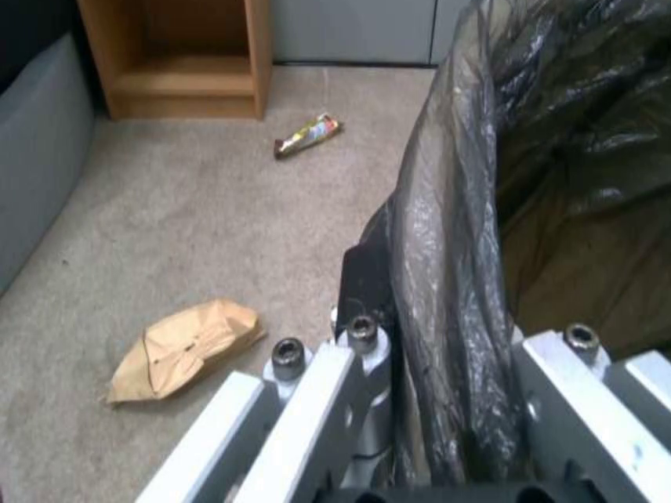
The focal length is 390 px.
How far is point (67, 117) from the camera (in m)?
0.77
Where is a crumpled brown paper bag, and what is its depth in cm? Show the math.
Pixel: (184, 348)
Opposite edges: (159, 320), (196, 378)
Size in the image = √((196 − 159)² + (378 − 320)²) = 69 px
Physical size ≈ 9.2 cm
Depth = focal length × physical size / size in the image = 390 × 9.2 / 69 = 52.0 cm
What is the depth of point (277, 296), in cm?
65.8
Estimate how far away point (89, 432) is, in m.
0.50
